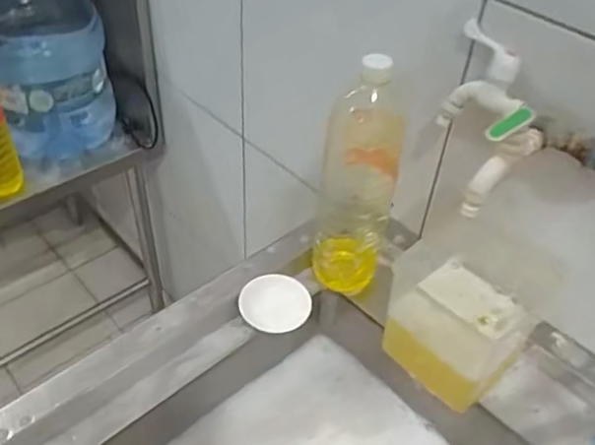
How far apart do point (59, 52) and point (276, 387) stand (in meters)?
0.730

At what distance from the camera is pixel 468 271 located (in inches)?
28.31

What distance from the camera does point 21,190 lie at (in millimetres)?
1162

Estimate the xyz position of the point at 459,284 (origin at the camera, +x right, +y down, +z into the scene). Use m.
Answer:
(0.194, 0.074, 0.705)

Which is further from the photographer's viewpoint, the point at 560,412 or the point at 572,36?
the point at 560,412

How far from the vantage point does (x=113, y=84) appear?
4.220ft

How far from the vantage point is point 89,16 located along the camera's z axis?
1.108m

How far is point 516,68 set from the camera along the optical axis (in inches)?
23.93

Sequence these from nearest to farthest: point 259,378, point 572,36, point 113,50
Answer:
point 572,36 → point 259,378 → point 113,50

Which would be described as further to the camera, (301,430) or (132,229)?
(132,229)

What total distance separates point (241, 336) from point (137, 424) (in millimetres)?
158

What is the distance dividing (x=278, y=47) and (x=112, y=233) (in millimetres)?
1039

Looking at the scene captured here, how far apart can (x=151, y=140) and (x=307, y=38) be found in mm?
480

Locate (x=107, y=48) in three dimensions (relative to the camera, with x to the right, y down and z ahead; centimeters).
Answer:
(-38.8, -35.6, 120.4)

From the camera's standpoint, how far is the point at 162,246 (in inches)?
68.14

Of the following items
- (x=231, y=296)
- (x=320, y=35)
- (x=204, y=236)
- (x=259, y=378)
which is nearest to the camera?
(x=231, y=296)

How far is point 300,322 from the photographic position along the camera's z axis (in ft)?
2.384

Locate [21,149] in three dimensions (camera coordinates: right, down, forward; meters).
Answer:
(-0.562, -0.149, 1.197)

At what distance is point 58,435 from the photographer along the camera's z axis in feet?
2.013

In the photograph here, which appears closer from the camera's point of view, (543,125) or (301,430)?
(543,125)

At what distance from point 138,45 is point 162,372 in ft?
2.620

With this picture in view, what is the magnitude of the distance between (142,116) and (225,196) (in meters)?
0.356

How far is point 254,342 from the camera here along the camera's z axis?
0.721 meters
